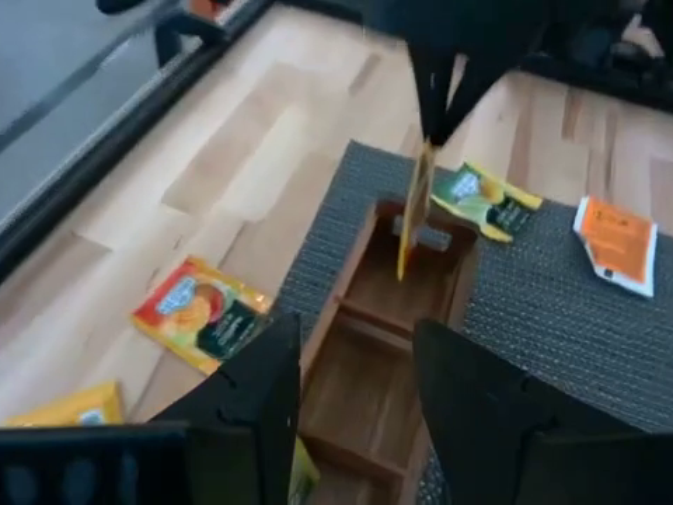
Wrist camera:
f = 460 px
Prompt: How much does the wrist need to advance for the fingertips to be even with the wooden tray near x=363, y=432? A rough figure will do. Write numbers in words.
Response: twelve centimetres

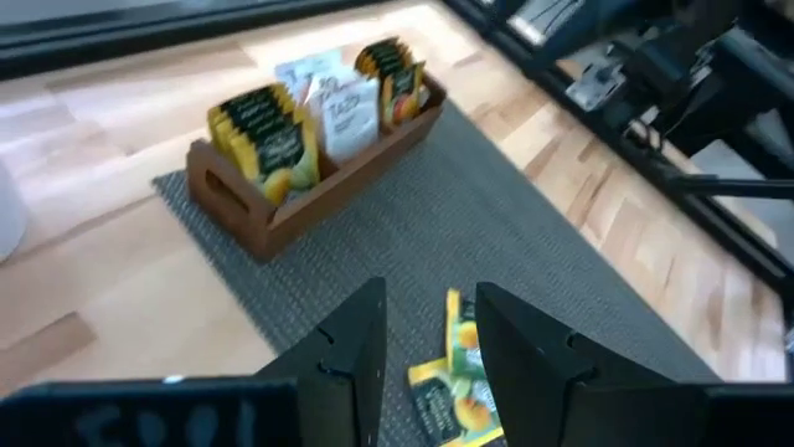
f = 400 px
Prompt: How much does the wrist need to advance for the fingertips to be even with the wooden tray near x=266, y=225? A rough figure will do. Write numbers in words.
Response: fifteen centimetres

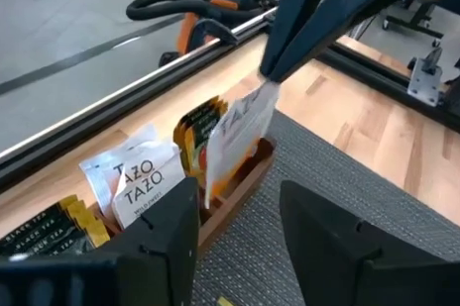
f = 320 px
Prompt: How much does the wrist need to advance for the fingertips to be even with the wooden tray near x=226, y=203? A rough figure will do. Write numbers in words.
Response: thirteen centimetres

